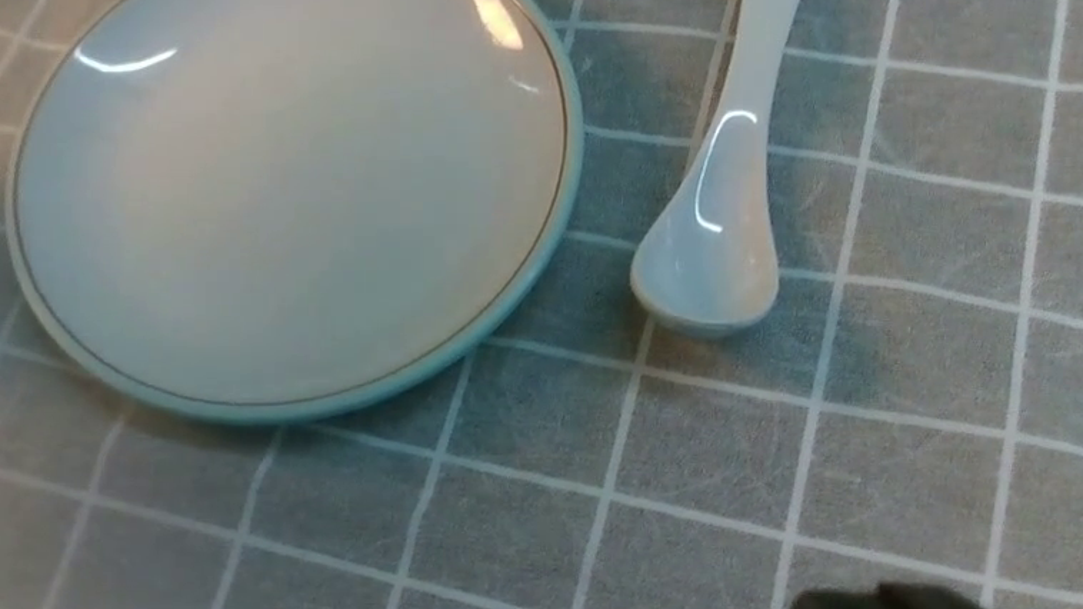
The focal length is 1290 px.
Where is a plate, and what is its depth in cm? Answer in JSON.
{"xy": [290, 172], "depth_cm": 41.5}
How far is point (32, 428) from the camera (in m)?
0.398
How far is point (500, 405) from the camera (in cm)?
37.6
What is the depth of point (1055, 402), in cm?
34.8
